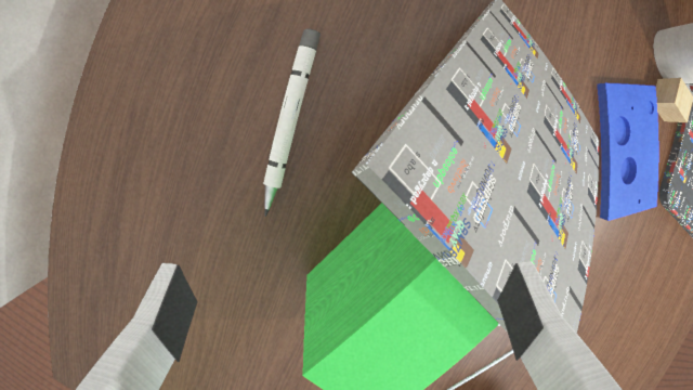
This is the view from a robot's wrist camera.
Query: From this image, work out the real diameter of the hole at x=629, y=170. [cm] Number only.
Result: 3.1
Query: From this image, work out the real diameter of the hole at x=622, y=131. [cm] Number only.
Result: 3.1
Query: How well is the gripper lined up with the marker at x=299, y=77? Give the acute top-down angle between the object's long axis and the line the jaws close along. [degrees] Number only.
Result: 75
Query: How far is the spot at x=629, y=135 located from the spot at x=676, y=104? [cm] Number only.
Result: 8.2
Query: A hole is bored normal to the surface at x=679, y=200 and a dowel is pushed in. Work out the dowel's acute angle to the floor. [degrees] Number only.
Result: 90
